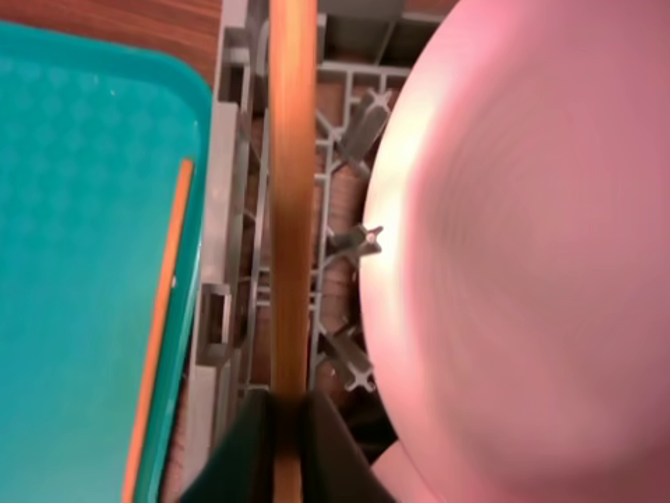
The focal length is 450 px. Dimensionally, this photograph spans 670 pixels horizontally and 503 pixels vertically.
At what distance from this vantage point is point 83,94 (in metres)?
0.25

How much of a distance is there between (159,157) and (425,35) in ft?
0.51

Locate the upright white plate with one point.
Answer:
(542,238)

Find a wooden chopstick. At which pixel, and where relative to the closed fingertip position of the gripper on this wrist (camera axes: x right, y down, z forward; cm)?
(291, 210), offset (0.3, -4.1, -2.0)

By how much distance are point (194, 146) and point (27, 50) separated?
113mm

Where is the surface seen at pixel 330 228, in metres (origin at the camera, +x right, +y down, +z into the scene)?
(-0.003, -0.013, 0.248)

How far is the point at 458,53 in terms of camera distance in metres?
0.18

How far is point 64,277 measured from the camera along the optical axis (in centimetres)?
24.4

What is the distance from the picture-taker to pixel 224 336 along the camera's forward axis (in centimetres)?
16.9

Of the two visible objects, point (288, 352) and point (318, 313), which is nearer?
point (288, 352)

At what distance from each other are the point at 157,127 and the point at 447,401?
208mm

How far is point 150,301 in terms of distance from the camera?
0.25 metres

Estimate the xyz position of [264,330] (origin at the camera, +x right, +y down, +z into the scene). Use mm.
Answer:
(-39, 43, 245)

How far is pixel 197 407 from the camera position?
155 millimetres

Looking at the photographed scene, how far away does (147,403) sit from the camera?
24.3 cm

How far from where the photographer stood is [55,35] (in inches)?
9.21

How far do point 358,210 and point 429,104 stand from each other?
0.08 meters

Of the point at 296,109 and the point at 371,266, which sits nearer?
the point at 296,109

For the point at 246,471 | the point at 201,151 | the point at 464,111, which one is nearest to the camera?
the point at 246,471
